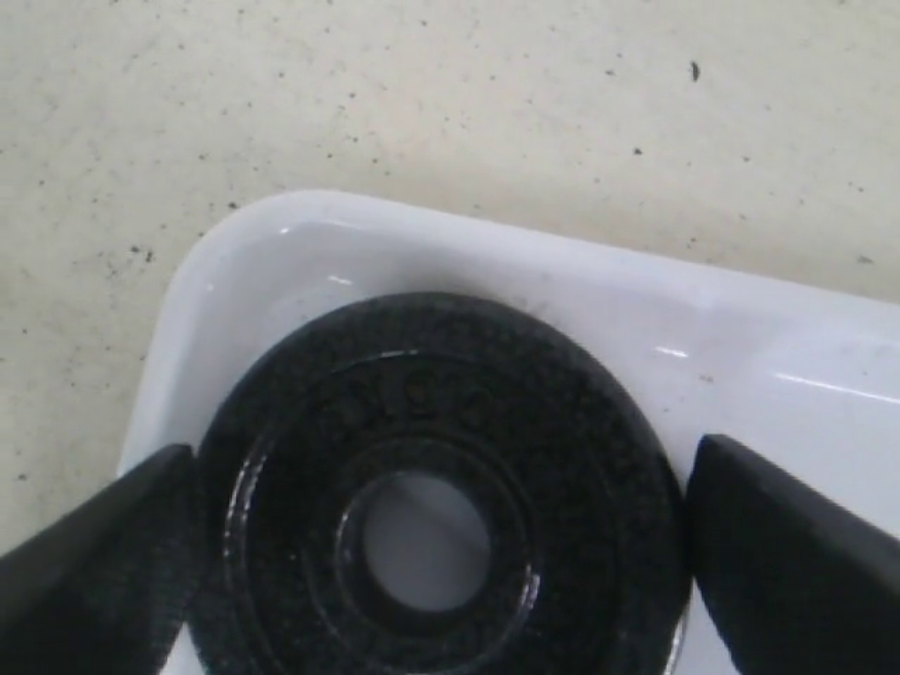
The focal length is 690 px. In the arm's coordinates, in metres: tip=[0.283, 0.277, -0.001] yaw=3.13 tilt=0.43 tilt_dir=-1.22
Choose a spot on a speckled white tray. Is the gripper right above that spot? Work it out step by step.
Speckled white tray: pixel (779, 366)
Going straight down, the gripper lands at: (456, 502)
Offset right in the picture ~ 0.054 m
Offset up in the picture ~ 0.025 m
Picture right, in the arm's axes = (cos(yaw), sin(yaw)) = (cos(3.13), sin(3.13)) = (-1.000, 0.012)
Picture up, in the arm's axes = (-sin(yaw), cos(yaw)) = (-0.012, -1.000)
Move = offset right * picture right + offset up * picture up = 0.054 * (-1.000, 0.012) + 0.025 * (-0.012, -1.000) = (-0.054, -0.024) m
Target = tip + move = (0.283, 0.277) + (-0.054, -0.024) = (0.229, 0.253) m
Length of the move = sqrt((-0.054)**2 + (-0.024)**2) = 0.059 m
Lined up (within 0.02 m)? 0.059 >= 0.02, so no
